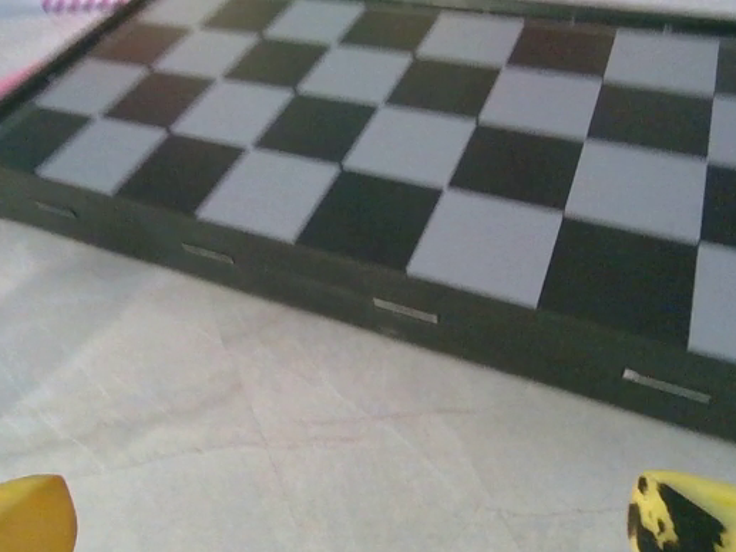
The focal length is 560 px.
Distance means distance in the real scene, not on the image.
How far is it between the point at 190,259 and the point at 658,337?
16.5cm

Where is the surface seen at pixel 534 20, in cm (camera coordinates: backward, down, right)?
(-26.5, -11.8, 7.7)

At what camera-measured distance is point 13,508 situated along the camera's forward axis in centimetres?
7.5

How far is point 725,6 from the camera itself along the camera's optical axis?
344mm

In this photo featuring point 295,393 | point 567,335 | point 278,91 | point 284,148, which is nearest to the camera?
point 567,335

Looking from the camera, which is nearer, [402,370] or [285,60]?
[402,370]

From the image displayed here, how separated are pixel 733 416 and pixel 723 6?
28.9 centimetres

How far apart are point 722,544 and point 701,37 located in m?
0.239

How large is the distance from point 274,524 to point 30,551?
9.8cm

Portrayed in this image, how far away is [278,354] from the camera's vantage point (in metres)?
0.206

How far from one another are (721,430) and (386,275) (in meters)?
0.111

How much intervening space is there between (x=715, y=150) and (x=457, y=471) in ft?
0.467

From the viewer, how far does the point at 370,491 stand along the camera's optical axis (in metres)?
0.172

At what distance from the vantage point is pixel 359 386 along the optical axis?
196 millimetres

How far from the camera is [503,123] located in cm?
21.8

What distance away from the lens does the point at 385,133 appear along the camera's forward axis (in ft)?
0.720

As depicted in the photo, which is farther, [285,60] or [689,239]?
[285,60]

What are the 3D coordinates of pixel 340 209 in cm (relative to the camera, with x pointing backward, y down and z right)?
(-19.5, -2.3, -1.0)

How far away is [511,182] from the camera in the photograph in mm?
197

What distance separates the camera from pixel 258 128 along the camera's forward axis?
0.748 feet

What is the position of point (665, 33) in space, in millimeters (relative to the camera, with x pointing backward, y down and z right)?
(-250, -105, 129)

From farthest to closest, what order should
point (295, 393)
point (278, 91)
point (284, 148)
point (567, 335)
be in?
1. point (278, 91)
2. point (284, 148)
3. point (295, 393)
4. point (567, 335)

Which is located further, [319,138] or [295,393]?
[319,138]
